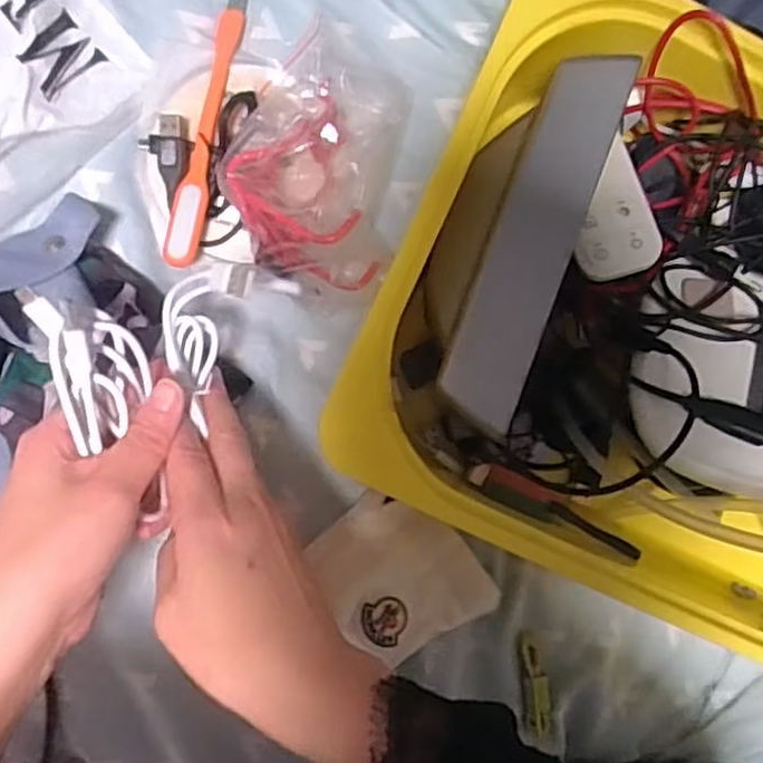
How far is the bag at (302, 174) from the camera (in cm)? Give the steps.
Edge pixels: (322, 17), (322, 293)
Actual size ~ 15.2 cm
Size in the image = 293 - 17 = 276 px
Focal length ~ 750 px
Distance = focal length * actual size / size in the image = 750 * 15.2 / 276 = 41.3 cm
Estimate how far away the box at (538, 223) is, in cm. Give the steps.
Edge pixels: (598, 57), (466, 417)
Actual size ~ 19.8 cm
Size in the image = sqrt((598 - 466)**2 + (417 - 57)**2) = 383 px
Distance = focal length * actual size / size in the image = 750 * 19.8 / 383 = 38.8 cm
